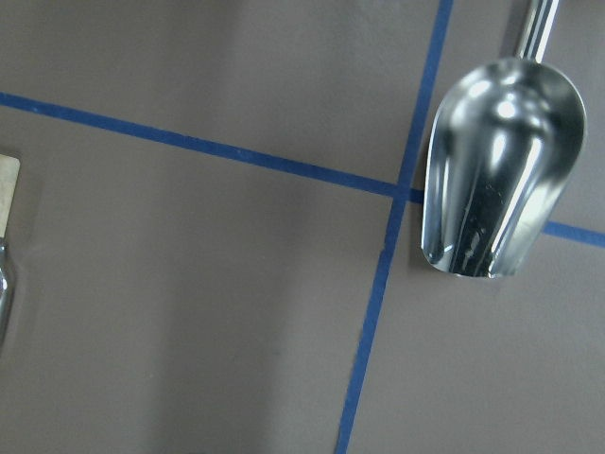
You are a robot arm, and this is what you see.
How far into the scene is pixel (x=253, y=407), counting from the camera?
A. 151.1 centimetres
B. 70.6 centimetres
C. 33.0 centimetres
C.
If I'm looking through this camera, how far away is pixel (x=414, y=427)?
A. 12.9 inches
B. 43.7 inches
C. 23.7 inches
A.
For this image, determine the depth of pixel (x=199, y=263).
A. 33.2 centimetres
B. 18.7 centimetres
A.
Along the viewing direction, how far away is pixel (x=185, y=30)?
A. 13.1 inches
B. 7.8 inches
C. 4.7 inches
A.
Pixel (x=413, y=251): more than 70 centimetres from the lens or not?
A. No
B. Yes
A.
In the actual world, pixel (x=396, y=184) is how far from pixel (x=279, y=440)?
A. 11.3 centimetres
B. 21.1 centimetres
B.
